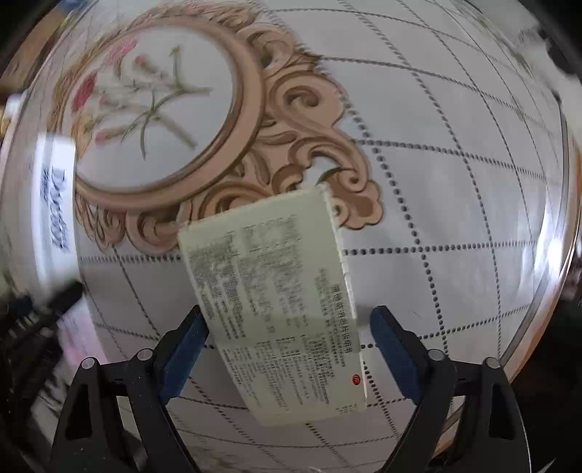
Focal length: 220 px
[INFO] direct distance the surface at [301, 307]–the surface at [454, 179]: 10.5 cm
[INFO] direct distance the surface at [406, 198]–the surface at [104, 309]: 19.7 cm
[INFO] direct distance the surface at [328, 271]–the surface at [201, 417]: 14.9 cm
